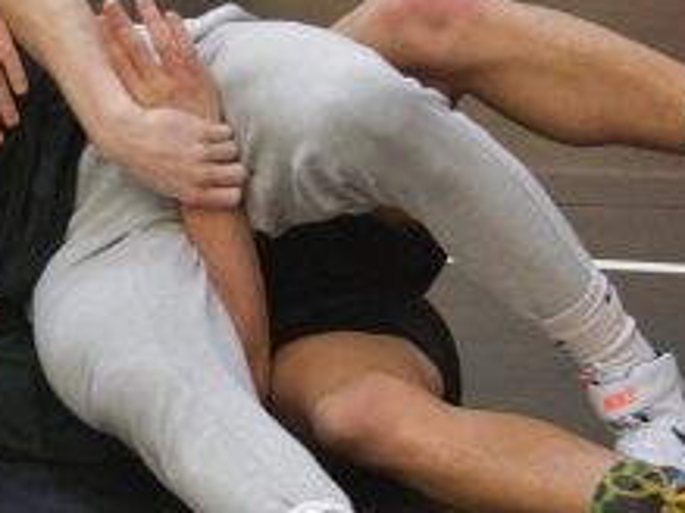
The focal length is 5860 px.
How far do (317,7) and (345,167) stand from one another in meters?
4.64

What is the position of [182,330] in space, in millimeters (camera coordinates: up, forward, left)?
(-77, 6137, 167)

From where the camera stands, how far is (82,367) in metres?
6.25

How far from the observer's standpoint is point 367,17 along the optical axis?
6.84 metres

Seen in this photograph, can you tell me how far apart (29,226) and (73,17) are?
25 centimetres

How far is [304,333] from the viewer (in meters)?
6.65

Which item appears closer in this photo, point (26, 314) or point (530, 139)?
point (26, 314)

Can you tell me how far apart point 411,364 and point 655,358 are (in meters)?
0.29

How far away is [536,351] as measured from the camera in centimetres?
753

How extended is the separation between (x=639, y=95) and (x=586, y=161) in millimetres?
2292

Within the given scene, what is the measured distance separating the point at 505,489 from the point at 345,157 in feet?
1.29

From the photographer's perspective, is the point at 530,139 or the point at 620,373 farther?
the point at 530,139

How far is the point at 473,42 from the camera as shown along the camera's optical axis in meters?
6.84

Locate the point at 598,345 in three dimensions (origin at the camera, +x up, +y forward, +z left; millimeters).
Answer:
(-99, 6547, -286)

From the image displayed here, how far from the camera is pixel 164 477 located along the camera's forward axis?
19.9 ft

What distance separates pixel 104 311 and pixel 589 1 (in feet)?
16.8

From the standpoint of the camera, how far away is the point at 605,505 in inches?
245

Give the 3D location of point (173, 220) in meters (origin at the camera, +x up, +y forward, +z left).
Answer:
(0.04, 6.48, 0.19)

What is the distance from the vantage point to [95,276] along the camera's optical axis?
251 inches

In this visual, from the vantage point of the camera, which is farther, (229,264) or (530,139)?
(530,139)

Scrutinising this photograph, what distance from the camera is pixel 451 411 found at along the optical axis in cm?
636
